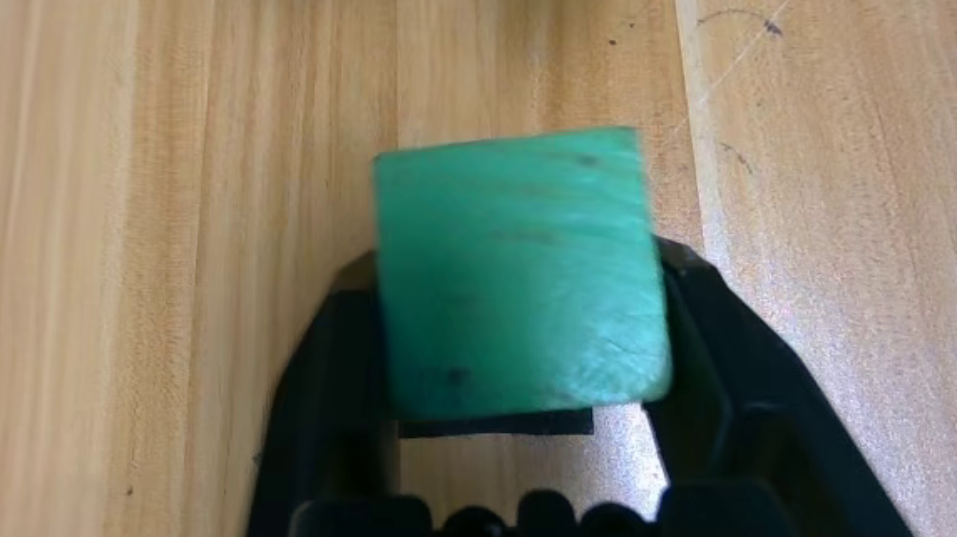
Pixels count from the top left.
**What's the depth to the green block at (x=519, y=278)? (in inches) Number only.**
3.9

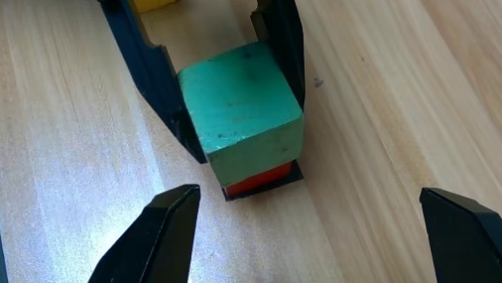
**What's the depth to the green block at (x=241, y=105)? (in inches) Number only.**
6.1

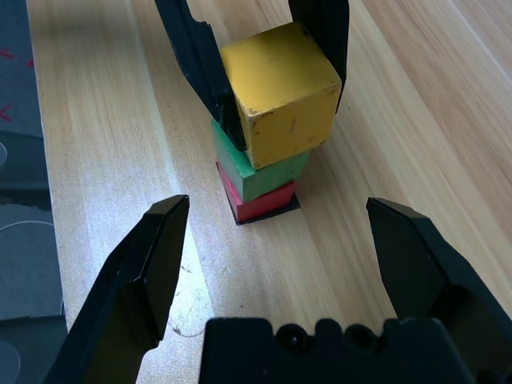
**What's the depth to the yellow block at (x=285, y=83)? (in inches) Number only.**
4.8

